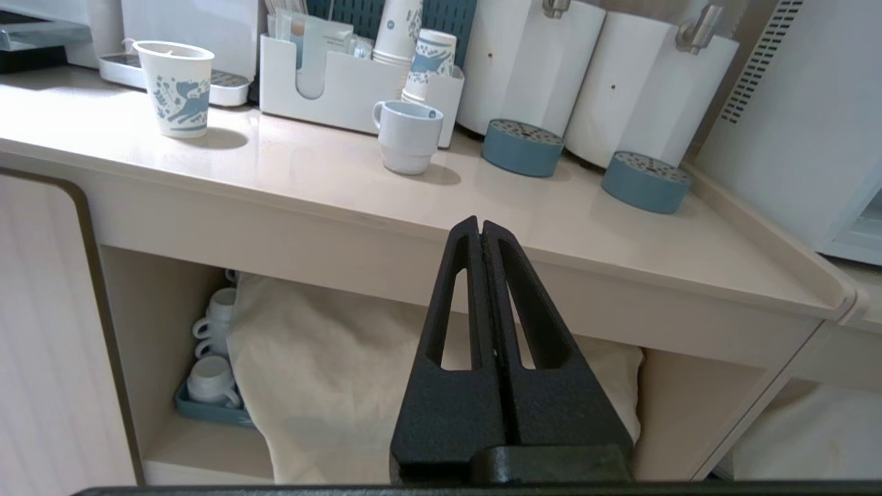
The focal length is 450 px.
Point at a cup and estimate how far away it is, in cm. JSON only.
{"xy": [176, 64], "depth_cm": 46.3}
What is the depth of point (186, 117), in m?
0.50
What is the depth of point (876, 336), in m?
0.51
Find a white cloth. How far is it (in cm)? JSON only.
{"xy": [322, 342], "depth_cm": 72.8}
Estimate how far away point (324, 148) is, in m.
0.58
